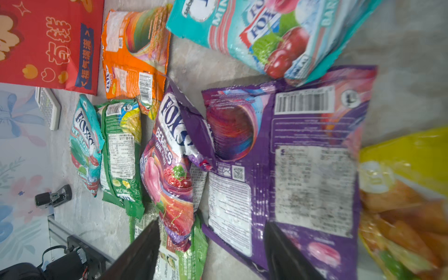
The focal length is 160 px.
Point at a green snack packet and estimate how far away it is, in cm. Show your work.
Location: (119, 113)
Edges: (118, 100), (123, 207)
Apparent size = sqrt((123 - 118)^2 + (207 - 100)^2) = 107 px
Actual size: about 15.8 cm
Distance from the camera = focal length * actual size / apparent size = 160 * 15.8 / 107 = 23.6 cm
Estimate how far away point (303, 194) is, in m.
0.115
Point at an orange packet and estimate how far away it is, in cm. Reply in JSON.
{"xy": [136, 36], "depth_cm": 19.0}
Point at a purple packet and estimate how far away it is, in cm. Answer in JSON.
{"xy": [287, 132], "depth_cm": 11.2}
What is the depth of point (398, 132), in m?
0.106
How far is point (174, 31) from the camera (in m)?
0.169
